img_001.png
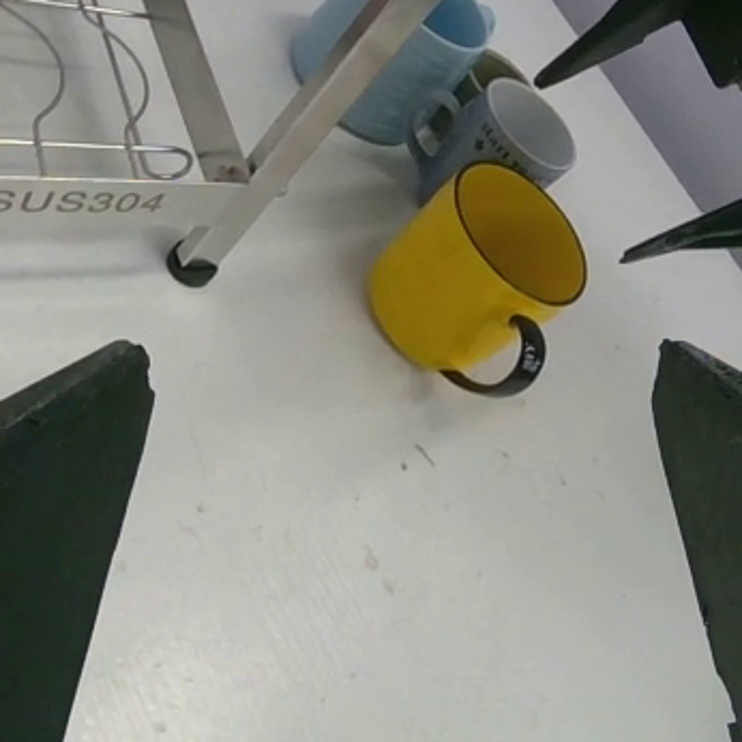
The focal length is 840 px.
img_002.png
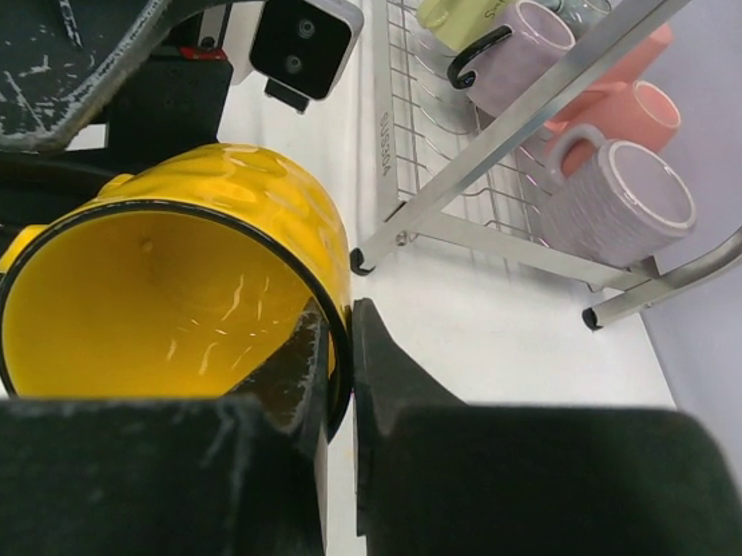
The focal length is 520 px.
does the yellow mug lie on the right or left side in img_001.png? Right
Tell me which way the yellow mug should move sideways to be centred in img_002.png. Right
